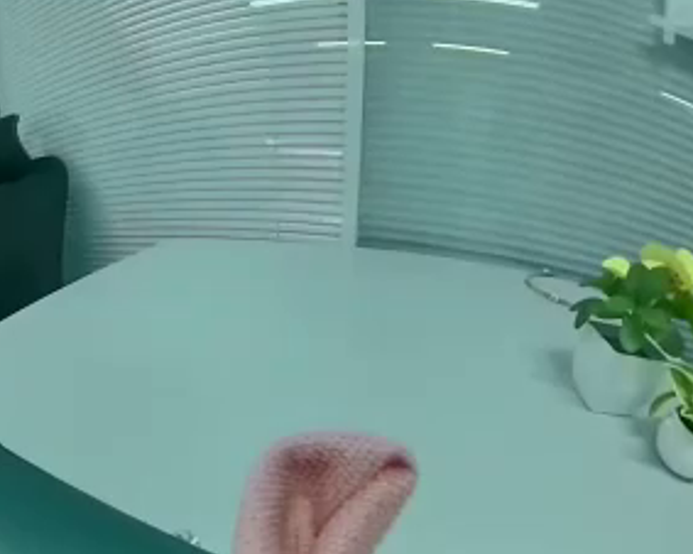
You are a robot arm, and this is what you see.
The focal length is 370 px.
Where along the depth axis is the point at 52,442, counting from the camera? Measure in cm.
21.7 centimetres.
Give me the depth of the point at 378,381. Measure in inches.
12.6 inches.
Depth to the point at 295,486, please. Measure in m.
0.084 metres.
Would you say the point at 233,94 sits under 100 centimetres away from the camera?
Yes.
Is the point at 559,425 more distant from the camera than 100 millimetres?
Yes.
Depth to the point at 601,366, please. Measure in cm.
28.8 centimetres.
